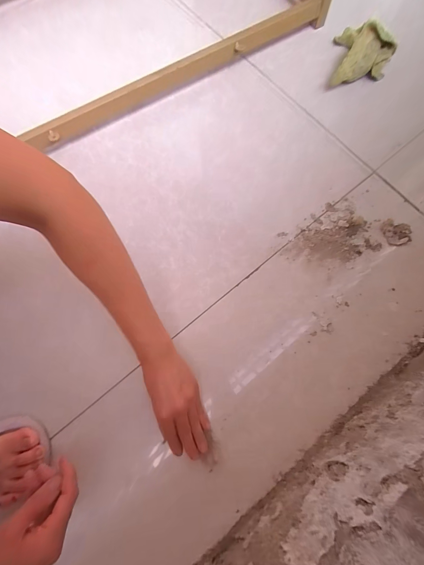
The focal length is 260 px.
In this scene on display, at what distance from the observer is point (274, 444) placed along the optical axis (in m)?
0.364

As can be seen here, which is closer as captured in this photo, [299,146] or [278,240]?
[278,240]

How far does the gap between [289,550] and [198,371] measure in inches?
8.35

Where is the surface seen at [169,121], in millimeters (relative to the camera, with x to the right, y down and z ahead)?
(-82, -313, 505)

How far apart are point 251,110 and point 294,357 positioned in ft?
1.536

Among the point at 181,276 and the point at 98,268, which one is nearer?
the point at 98,268

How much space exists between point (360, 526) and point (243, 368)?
202 millimetres

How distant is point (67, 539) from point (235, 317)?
14.82 inches

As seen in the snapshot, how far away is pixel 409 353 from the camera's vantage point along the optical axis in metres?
0.397

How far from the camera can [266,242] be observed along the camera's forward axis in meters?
0.441

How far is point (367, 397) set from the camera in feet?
1.246

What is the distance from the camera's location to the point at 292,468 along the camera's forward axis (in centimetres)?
35.9

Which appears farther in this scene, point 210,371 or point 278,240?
point 278,240

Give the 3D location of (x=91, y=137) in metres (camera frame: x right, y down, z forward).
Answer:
(-0.227, -0.275, 0.491)

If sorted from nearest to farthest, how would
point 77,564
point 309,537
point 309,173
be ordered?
1. point 309,537
2. point 77,564
3. point 309,173

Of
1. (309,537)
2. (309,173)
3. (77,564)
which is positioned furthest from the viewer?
(309,173)

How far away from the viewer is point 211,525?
0.344 meters

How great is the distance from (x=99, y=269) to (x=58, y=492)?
0.245m

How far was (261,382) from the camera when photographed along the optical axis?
1.267ft

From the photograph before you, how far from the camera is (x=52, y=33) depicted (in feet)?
1.994

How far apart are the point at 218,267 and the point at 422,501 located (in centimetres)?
34.1

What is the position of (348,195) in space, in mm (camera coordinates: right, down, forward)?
(245, -155, 465)

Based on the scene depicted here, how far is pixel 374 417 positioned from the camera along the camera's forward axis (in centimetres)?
33.8
